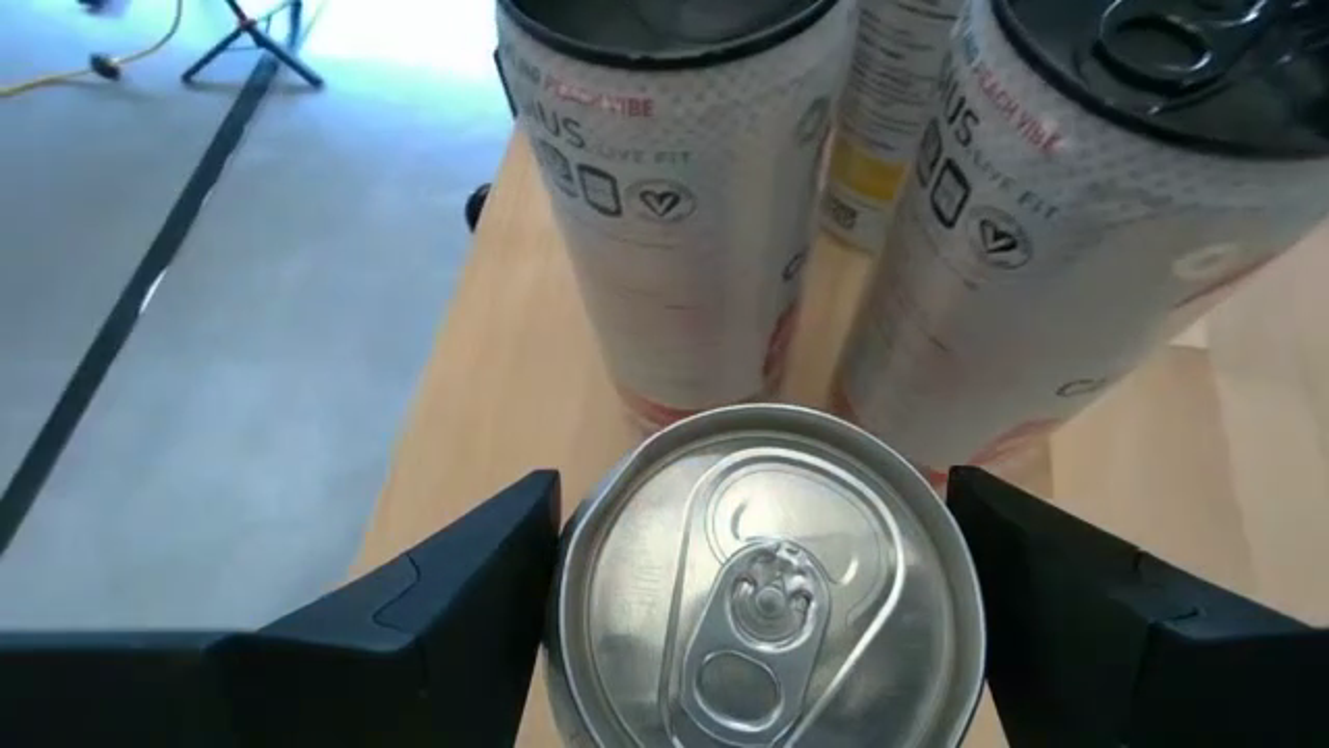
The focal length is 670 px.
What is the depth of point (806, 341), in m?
0.240
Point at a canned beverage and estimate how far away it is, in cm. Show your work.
Pixel: (769, 609)
Opposite edges: (557, 576), (974, 576)
Size in the image = 974 - 557 = 417 px
Actual size ~ 5.3 cm
Depth = focal length * actual size / size in the image = 670 * 5.3 / 417 = 8.5 cm
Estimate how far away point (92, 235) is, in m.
1.528
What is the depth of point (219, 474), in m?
1.221
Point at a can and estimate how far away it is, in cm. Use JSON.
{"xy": [1118, 179], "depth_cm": 8.3}
